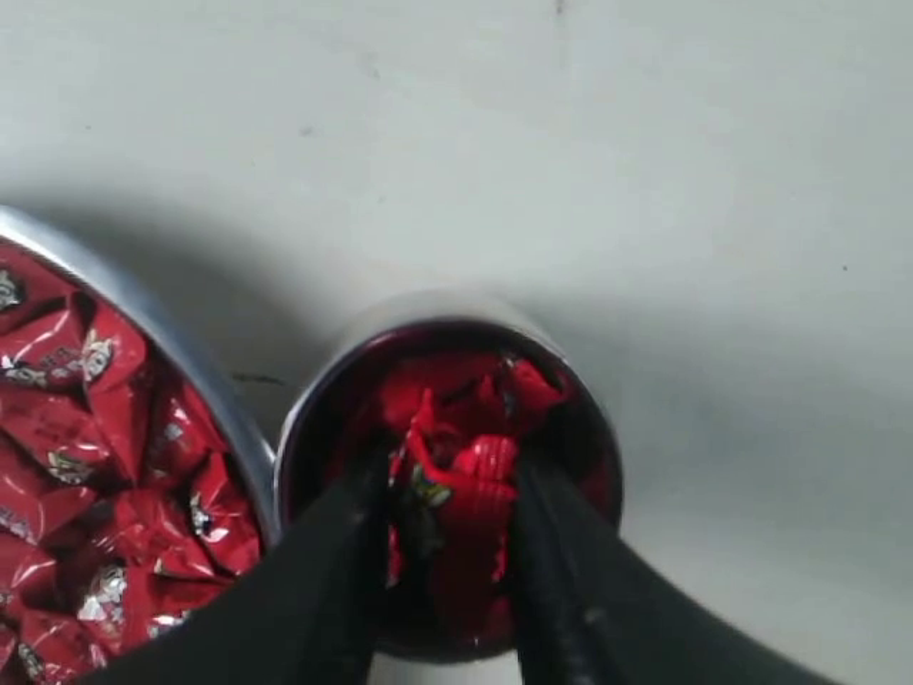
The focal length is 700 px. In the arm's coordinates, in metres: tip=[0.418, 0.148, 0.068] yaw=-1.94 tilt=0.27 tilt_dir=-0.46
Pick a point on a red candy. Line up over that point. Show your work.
Red candy: pixel (39, 353)
Where the gripper would land: (451, 499)
Error right in the image ≈ -0.105 m
Error up in the image ≈ 0.014 m
Image right, in the arm's axes = (cos(yaw), sin(yaw)) = (cos(-1.94), sin(-1.94)) = (-0.361, -0.933)
Image up, in the arm's axes = (-sin(yaw), cos(yaw)) = (0.933, -0.361)
Move = error right × image right + error up × image up = -0.105 × (-0.361, -0.933) + 0.014 × (0.933, -0.361) = (0.051, 0.093) m
Target = tip + move = (0.418, 0.148) + (0.051, 0.093) = (0.469, 0.241) m
Distance to move = √(0.051² + 0.093²) = 0.106 m
Already lined up (within 0.02 m)? 0.106 ≥ 0.02, so no
